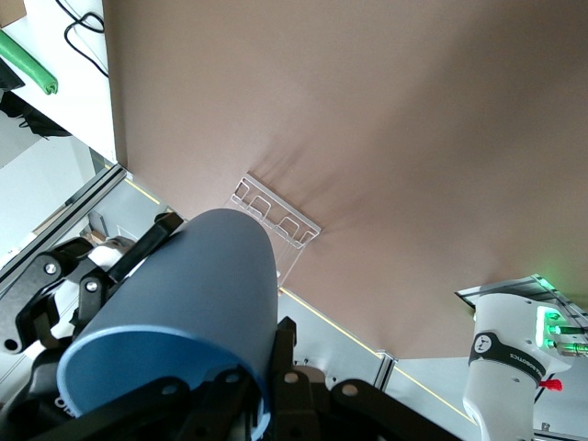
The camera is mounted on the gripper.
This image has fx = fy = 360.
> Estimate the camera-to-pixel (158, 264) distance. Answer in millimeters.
147 mm
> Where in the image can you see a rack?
(273, 211)
